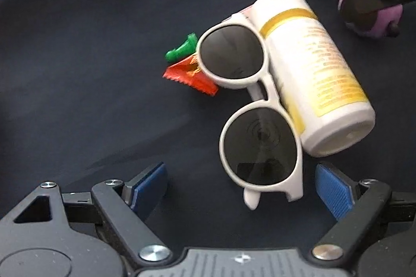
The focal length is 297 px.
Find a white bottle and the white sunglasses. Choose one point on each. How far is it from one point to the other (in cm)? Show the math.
White bottle: pixel (318, 73), depth ~ 15.3 cm
White sunglasses: pixel (258, 144), depth ~ 15.4 cm
Offset across the image ~ 4.9 cm
Depth offset = 15.4 - 15.3 = 0.1 cm
Distance = sqrt(offset across the image**2 + depth offset**2) = sqrt(4.9**2 + 0.1**2) = 4.9 cm
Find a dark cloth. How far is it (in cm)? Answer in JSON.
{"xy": [95, 22], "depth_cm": 22.6}
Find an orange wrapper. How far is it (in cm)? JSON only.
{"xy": [187, 77], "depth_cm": 17.5}
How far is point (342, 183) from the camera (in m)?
0.112
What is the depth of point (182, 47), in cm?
20.2
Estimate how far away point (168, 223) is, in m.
0.145
